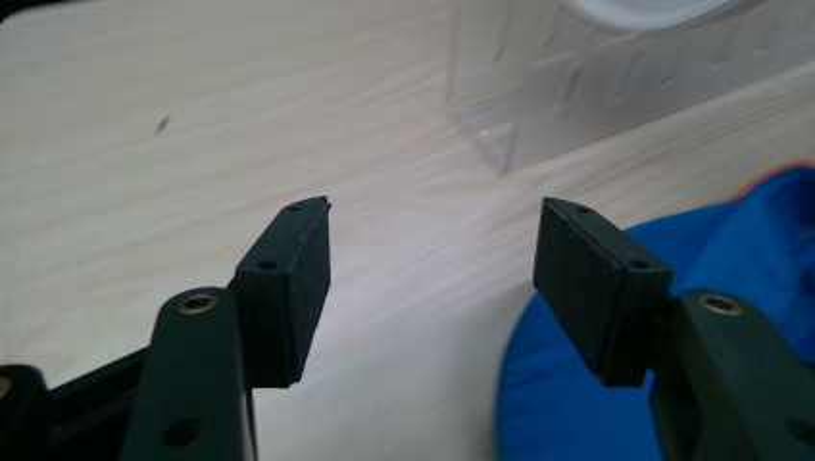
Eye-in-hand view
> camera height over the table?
169 mm.
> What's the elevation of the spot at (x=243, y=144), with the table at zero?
0 mm.
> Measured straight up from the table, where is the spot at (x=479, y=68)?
24 mm.
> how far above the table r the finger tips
78 mm.
